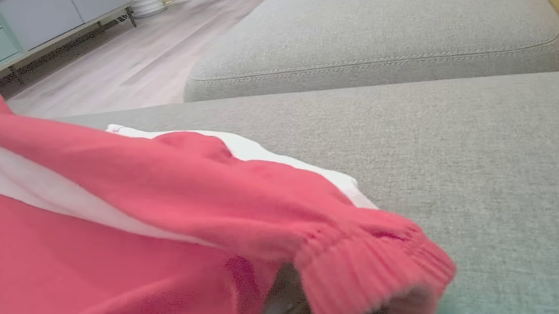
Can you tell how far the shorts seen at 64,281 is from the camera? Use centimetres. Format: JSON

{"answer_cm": 16.4}

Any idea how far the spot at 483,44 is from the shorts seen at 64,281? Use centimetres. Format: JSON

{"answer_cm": 47.0}

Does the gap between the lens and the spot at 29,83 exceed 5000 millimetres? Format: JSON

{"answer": false}

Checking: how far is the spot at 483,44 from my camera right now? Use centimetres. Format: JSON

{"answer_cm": 43.6}

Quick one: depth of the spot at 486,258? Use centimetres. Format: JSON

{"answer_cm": 13.3}

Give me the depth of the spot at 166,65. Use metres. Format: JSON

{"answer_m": 2.009}

